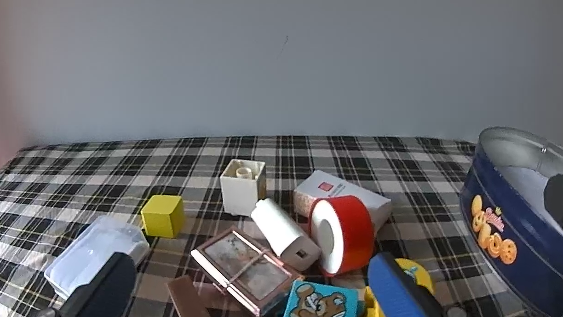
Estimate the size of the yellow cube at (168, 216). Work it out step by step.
True span: about 3.6 cm
Edge pixels: (141, 216), (184, 216)
Apparent span = 184 - 141 = 43 px
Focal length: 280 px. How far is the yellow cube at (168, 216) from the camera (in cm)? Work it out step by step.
Depth = focal length * true span / apparent span = 280 * 3.6 / 43 = 23.4 cm
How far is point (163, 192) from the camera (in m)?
0.287
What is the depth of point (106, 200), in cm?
28.0
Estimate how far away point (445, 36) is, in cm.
28.9
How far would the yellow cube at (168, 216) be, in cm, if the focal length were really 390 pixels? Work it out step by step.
Depth = focal length * true span / apparent span = 390 * 3.6 / 43 = 32.7 cm
